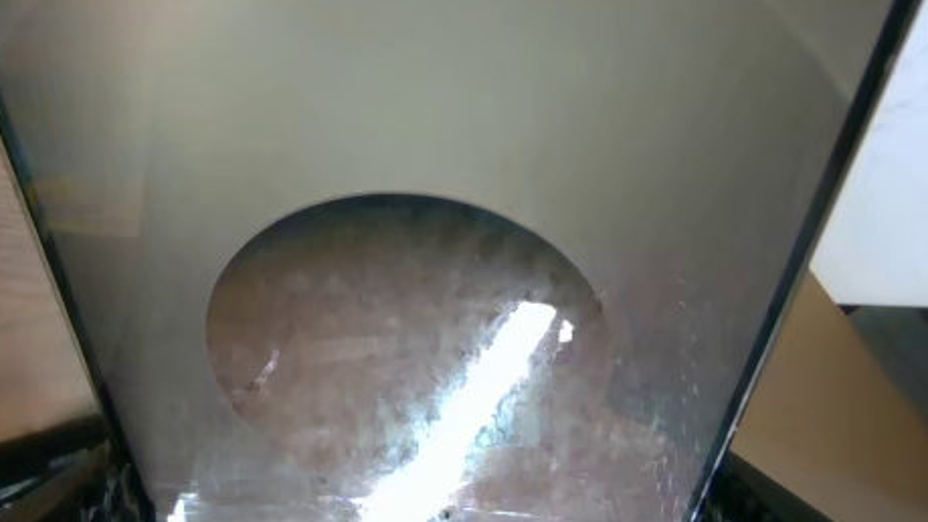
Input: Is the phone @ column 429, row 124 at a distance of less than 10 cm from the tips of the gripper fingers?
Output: yes
